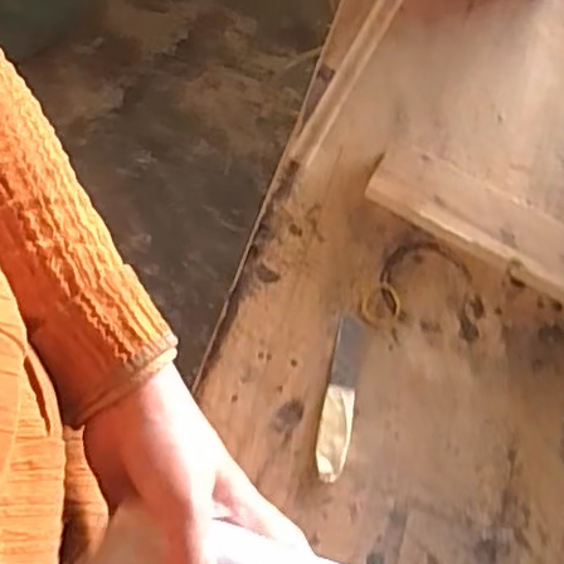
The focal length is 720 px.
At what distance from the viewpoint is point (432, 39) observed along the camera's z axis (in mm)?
599

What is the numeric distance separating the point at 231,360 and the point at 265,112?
3.416 feet

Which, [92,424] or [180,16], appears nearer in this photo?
[92,424]

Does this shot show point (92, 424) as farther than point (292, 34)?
No

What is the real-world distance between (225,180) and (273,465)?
1.004 m

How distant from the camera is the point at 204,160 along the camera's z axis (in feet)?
4.767

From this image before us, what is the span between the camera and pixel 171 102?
1.482 m

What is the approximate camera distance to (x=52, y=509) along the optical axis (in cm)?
32.9

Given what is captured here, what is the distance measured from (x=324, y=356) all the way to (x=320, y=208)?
11.3 cm

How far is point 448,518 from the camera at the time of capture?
0.490 metres

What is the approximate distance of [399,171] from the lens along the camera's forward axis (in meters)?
0.538

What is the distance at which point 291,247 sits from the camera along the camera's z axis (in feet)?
1.761

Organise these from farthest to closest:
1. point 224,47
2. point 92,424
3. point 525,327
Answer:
point 224,47, point 525,327, point 92,424

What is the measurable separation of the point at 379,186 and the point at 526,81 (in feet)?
0.589

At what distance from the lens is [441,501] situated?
49.3cm

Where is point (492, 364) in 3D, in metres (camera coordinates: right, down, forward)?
(0.149, 0.054, 0.525)

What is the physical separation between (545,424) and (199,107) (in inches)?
44.45

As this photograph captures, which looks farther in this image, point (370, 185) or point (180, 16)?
point (180, 16)

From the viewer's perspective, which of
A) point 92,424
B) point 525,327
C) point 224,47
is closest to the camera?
point 92,424

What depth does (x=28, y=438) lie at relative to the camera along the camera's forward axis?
323mm

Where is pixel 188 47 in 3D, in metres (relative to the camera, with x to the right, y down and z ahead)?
(-0.209, -0.524, 1.522)

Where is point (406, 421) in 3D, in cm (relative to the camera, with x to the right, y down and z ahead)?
(8.4, 9.0, 50.9)

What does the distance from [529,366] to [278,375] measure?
0.178 meters
